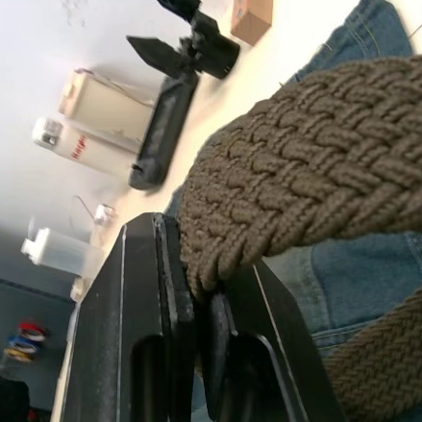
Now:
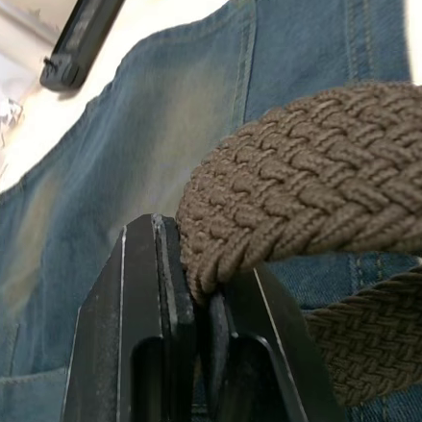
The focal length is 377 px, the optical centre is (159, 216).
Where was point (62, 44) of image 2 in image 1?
[145, 151]
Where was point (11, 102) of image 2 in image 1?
[104, 206]
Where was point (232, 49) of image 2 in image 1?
hidden
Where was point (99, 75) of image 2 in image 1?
[179, 168]
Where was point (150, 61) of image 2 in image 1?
hidden
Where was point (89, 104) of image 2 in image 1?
[174, 194]
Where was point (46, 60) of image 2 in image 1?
[133, 166]
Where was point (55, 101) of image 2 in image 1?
[143, 198]
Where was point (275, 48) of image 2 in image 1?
hidden
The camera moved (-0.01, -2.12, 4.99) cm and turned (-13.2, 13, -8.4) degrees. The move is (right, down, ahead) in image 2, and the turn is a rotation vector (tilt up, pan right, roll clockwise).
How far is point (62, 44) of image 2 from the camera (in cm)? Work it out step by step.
Match in image 1: (145, 151)
Lens distortion: small
Without the rotation = (145, 151) rotated by (13.2, -13, 8.4) degrees = (71, 44)
Disparity in x = 71 - 62 = 9 px, too small to triangulate
Depth by eye: about 54.9 cm
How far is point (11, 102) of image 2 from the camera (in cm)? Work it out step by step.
Match in image 1: (104, 206)
Lens distortion: small
Without the rotation = (104, 206) rotated by (13.2, -13, 8.4) degrees = (17, 98)
Disparity in x = 17 - 11 = 6 px, too small to triangulate
Depth by eye: about 80.4 cm
